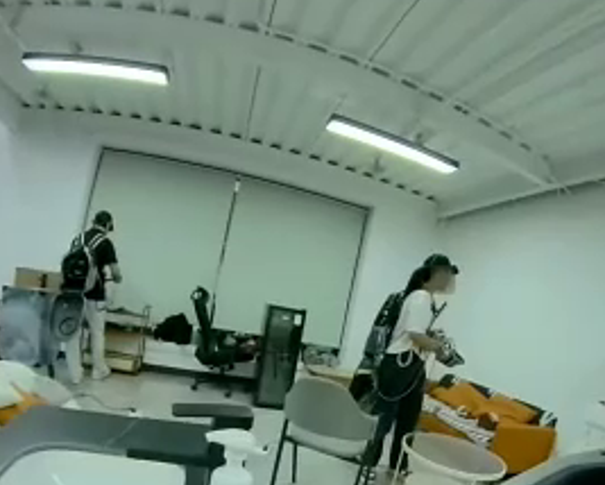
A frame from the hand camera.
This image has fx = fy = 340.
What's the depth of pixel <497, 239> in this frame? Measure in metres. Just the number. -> 3.801
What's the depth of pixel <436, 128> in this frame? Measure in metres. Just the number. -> 2.896
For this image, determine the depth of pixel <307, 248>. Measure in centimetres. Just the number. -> 461.6
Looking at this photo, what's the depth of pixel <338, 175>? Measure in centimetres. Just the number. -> 474.9
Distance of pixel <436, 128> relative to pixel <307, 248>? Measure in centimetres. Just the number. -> 228.1
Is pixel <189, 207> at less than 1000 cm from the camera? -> Yes.
